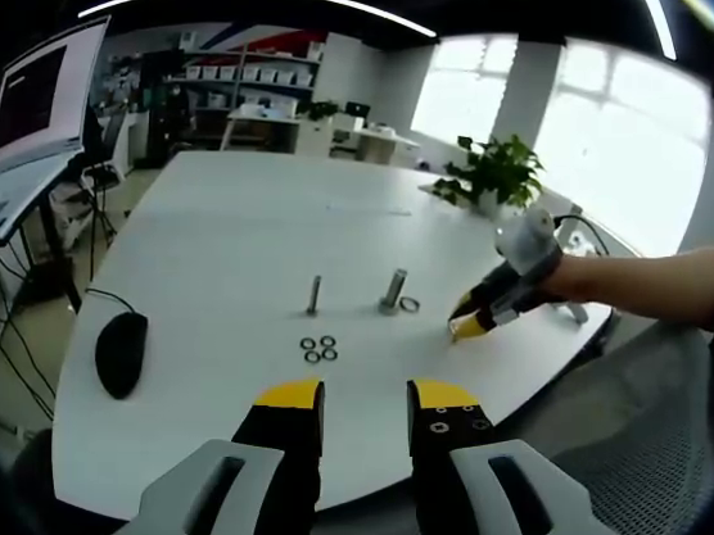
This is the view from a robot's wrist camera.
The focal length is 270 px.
The vector from the potted plant at (x=496, y=177) to the large white table at (x=254, y=218) has a length of 85.7 cm.
Depth-wise, of the surface at (x=266, y=36) and the potted plant at (x=496, y=177), the nearer is the potted plant at (x=496, y=177).
The large white table at (x=254, y=218) lies at roughly 54.5 cm from the camera.
Looking at the surface at (x=230, y=336) and the surface at (x=432, y=205), the one further back is the surface at (x=432, y=205).
The range from the camera to the surface at (x=529, y=108) is 211.5 cm.
The range from the camera to the surface at (x=231, y=87) is 405.8 cm.
In camera coordinates, the surface at (x=328, y=382) has a depth of 27.6 cm.
The depth at the surface at (x=461, y=354) is 35.1 cm.
